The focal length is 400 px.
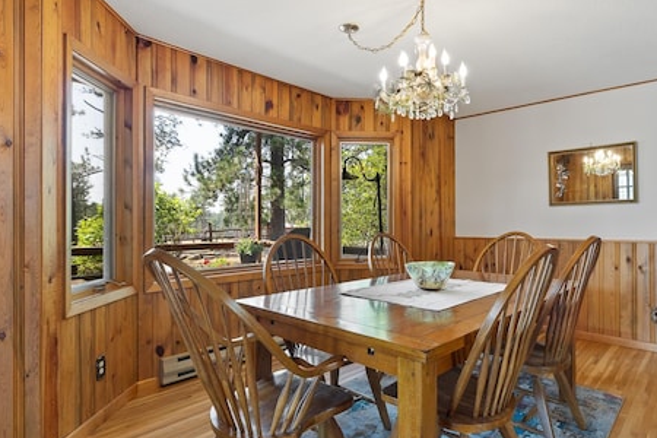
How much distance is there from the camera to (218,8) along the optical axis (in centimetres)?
235

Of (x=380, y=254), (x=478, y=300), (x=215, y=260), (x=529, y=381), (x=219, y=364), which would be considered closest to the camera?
(x=219, y=364)

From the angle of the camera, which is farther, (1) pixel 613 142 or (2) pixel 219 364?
(1) pixel 613 142

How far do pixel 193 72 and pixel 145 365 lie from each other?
2.04 m

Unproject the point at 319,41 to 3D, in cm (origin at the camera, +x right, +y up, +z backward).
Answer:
(-5, 118, -272)

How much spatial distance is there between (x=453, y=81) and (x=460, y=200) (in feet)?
8.33

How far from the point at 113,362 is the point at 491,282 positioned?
2246 millimetres

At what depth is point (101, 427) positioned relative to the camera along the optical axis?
2.26 m

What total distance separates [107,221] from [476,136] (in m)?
3.53

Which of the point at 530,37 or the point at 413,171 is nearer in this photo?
the point at 530,37

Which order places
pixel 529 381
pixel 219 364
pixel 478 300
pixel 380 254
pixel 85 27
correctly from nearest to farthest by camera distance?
1. pixel 219 364
2. pixel 478 300
3. pixel 85 27
4. pixel 529 381
5. pixel 380 254

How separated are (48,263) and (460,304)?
6.04ft

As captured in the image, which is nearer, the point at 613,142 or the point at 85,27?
the point at 85,27

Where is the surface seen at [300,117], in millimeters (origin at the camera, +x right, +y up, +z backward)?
(-237, 910, -3676)

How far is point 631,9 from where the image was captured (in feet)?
6.90

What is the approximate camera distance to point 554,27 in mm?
2341

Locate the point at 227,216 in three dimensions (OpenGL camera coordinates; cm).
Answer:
(-80, 1, -332)

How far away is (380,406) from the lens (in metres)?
2.03

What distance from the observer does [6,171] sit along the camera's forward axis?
1.83 metres

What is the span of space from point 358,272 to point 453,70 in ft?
6.41

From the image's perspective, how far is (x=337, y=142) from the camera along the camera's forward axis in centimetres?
390

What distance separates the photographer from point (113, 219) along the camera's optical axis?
2647mm

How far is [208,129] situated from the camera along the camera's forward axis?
10.6 ft
